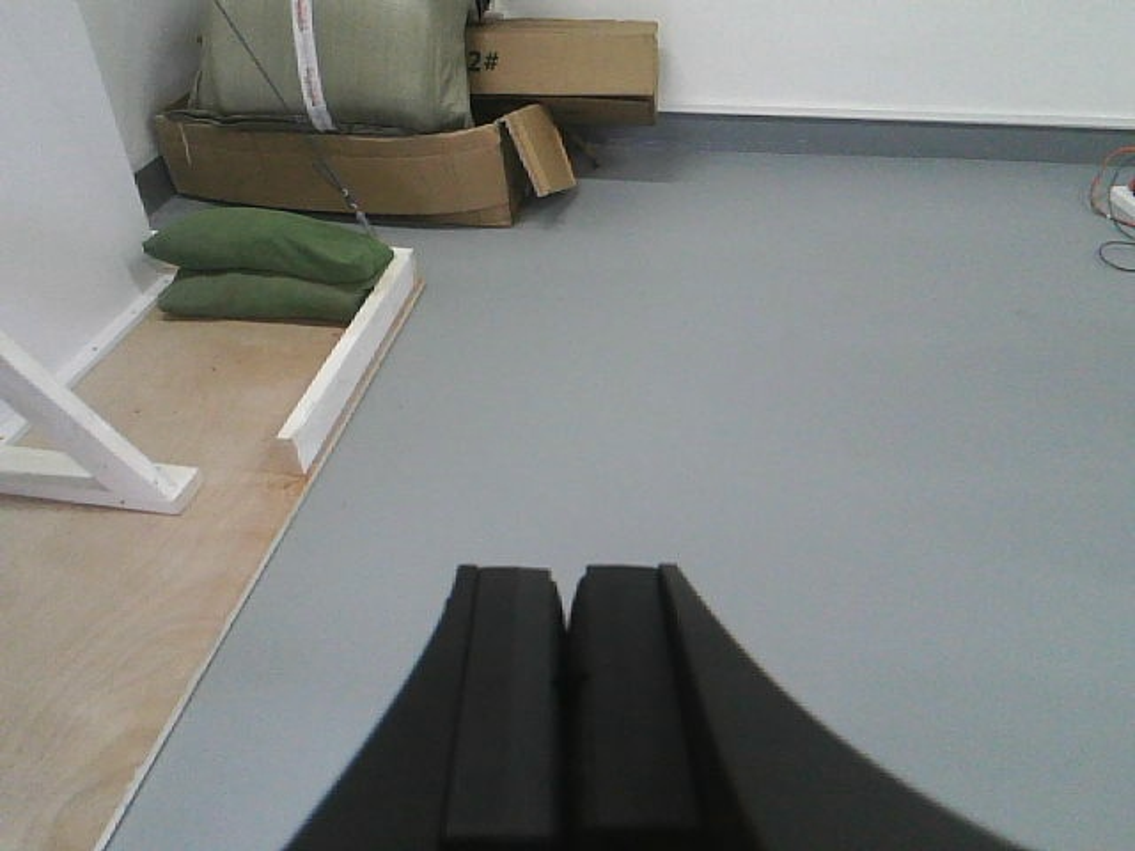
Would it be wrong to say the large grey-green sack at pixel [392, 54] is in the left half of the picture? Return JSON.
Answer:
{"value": "no"}
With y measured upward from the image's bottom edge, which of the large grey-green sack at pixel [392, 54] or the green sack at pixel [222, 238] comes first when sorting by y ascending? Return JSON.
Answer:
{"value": "the green sack"}
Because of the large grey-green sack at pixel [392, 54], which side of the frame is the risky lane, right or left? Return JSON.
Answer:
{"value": "left"}
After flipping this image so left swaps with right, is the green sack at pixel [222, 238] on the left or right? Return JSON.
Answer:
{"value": "right"}
